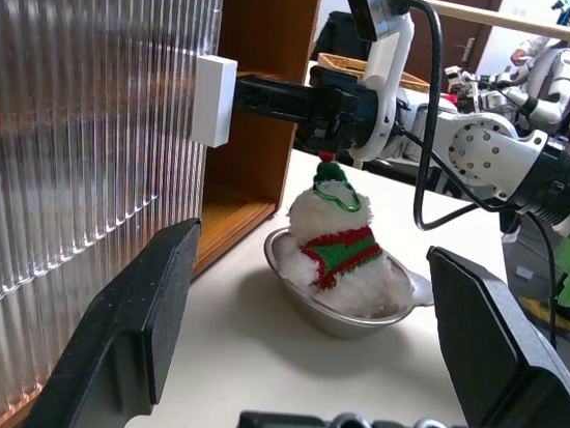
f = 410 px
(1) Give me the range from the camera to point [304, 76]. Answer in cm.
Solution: 39.3
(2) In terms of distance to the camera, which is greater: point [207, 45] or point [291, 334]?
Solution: point [291, 334]
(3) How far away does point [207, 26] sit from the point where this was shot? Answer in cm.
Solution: 24.1
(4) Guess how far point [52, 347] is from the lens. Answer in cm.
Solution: 21.0
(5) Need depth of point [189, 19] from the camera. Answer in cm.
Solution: 22.3
